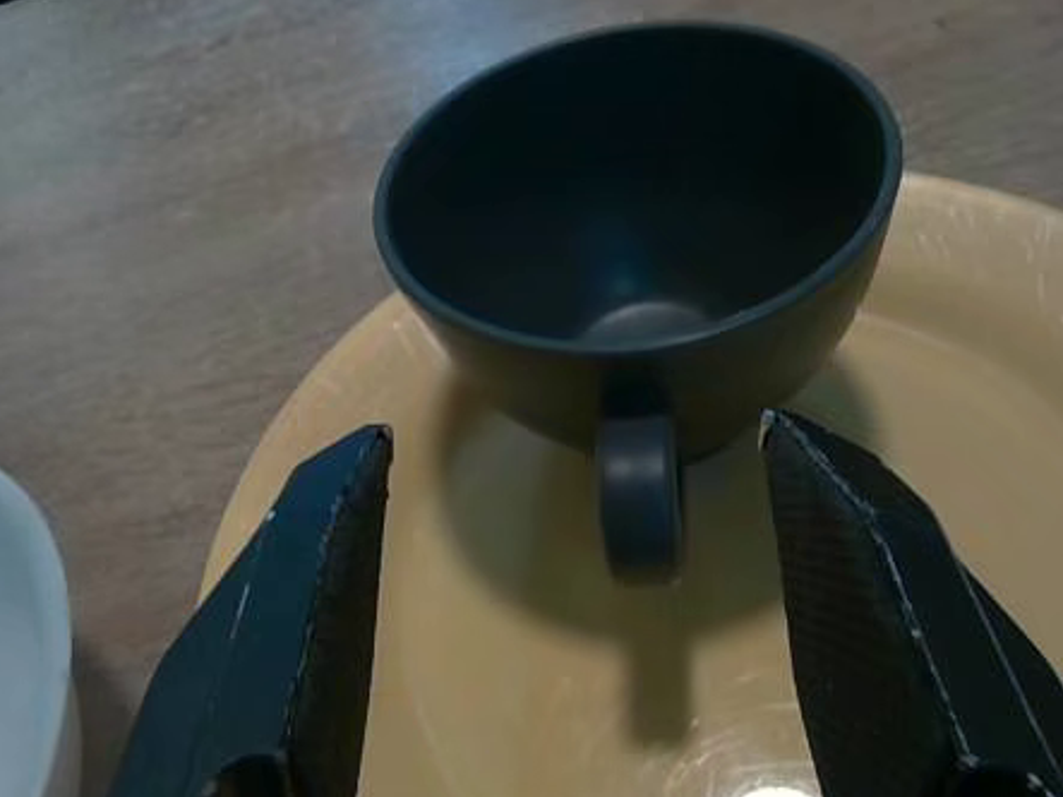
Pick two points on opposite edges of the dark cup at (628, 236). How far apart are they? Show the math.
True size ≈ 9.7 cm
Edges: (463, 365), (848, 66)
Apparent size = √((848 − 463)² + (365 − 66)²) = 487 px
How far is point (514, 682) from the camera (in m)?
0.192
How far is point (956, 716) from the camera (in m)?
0.067
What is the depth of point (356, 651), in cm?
8.9
